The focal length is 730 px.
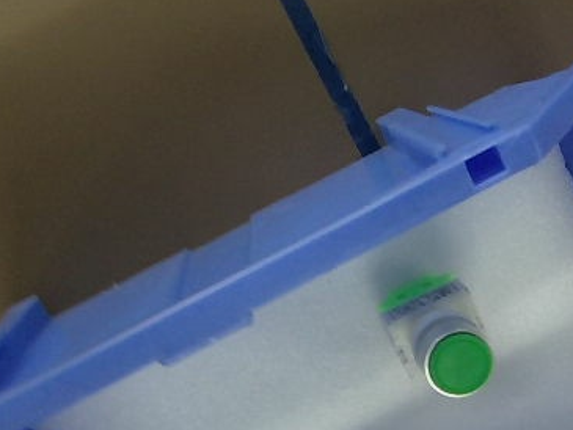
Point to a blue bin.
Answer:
[201,284]

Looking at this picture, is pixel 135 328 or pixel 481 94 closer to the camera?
pixel 135 328

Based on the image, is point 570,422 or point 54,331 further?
point 570,422

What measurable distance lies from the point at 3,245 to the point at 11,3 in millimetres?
109

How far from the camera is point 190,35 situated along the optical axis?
327 millimetres

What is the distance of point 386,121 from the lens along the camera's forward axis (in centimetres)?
32.7

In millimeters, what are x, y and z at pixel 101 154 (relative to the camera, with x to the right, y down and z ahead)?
(-85, -28, 336)

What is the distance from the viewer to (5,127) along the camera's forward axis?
13.02 inches

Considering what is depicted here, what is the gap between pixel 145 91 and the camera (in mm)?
331

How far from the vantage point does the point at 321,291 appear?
1.123 feet

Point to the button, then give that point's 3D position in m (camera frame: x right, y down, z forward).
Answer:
(448, 357), at (0.069, 0.061, 0.308)

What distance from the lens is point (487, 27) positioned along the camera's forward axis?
33.4cm

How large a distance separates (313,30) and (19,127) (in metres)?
0.139

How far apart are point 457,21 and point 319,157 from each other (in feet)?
0.295

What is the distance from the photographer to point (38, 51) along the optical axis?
32.4 centimetres

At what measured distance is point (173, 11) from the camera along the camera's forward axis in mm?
324

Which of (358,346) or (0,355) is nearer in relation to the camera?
(0,355)

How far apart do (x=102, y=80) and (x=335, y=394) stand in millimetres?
183

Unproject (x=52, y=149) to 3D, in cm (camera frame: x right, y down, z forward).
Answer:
(-10.6, -3.0, 33.4)
